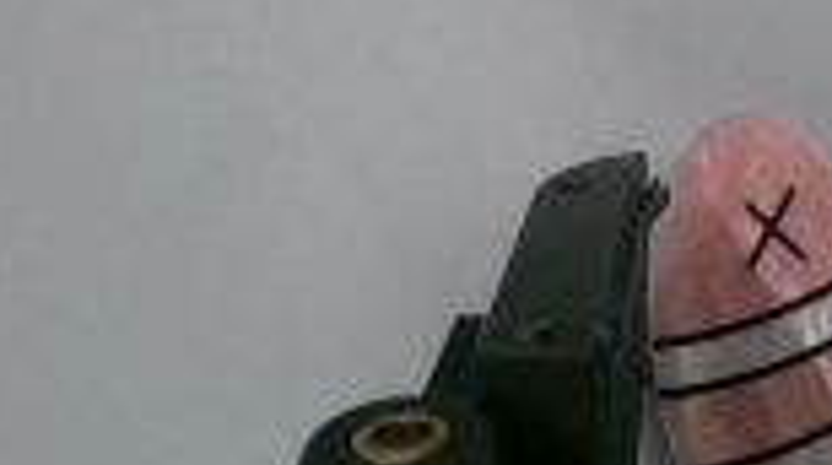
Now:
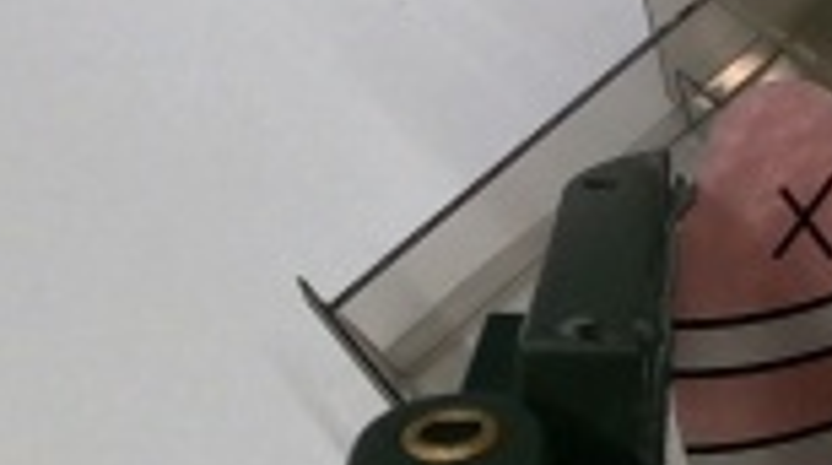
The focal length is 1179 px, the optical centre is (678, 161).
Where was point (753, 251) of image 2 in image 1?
moved
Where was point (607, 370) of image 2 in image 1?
on the gripper
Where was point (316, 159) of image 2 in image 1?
out of view
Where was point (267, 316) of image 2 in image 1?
out of view
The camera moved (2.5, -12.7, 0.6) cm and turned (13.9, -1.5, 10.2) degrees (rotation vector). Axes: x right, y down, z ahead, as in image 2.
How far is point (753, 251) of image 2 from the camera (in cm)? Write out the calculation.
In image 1: it moved, so can't triangulate
Depth by eye: about 9.7 cm
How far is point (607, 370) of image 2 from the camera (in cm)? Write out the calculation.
In image 1: it moves with the camera, so can't triangulate
Depth by eye: about 7.0 cm
